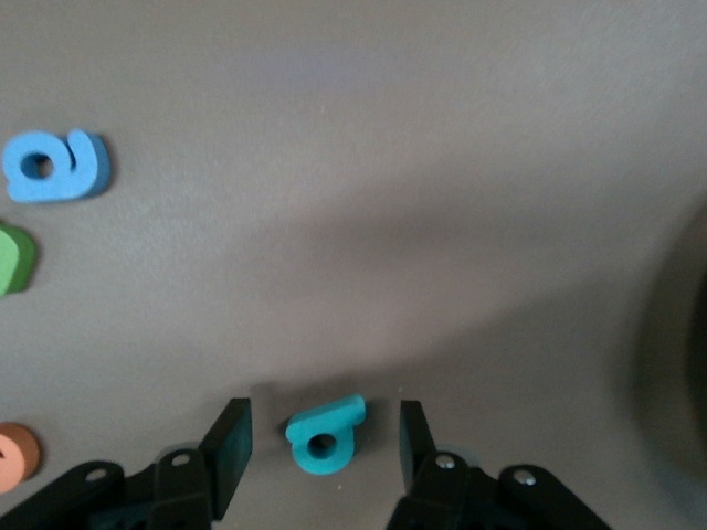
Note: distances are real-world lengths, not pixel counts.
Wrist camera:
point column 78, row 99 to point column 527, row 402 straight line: 21 centimeters
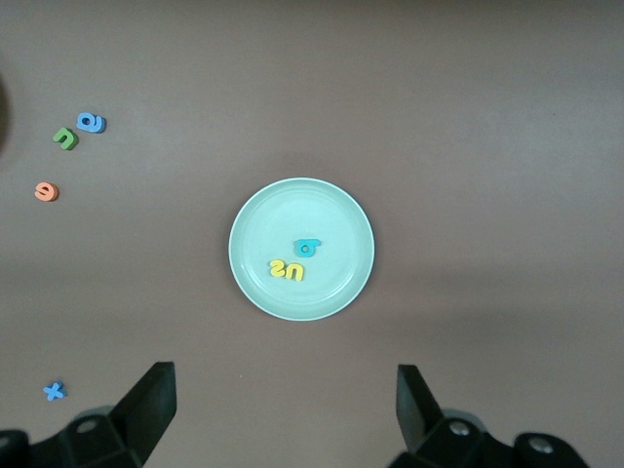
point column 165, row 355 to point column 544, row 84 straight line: 67 centimeters
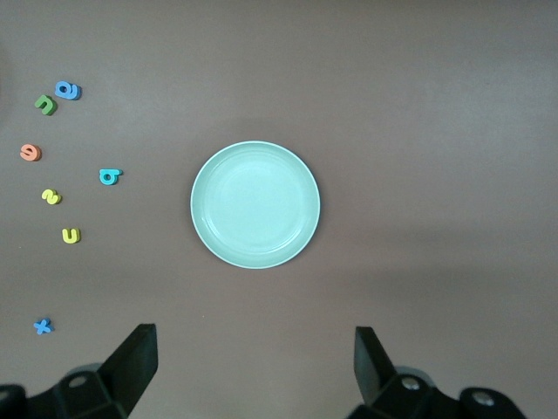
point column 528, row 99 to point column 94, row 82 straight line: 67 centimeters
